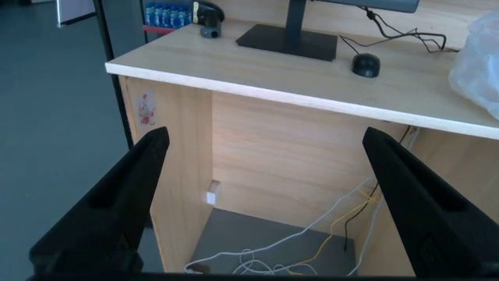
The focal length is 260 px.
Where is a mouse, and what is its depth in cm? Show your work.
Position in the image: (366, 62)
Edge pixels: (353, 62), (379, 67)
Size in pixels = sqrt((379 - 353)^2 + (67 - 62)^2) = 26 px
Actual size ≈ 5.3 cm
Depth = focal length * actual size / size in pixels = 260 * 5.3 / 26 = 53.0 cm
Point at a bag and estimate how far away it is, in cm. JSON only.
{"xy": [473, 76], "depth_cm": 42.4}
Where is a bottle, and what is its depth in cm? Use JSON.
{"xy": [165, 18], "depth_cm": 180.1}
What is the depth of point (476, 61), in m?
0.423
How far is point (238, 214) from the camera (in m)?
1.323
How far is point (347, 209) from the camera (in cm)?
115.6
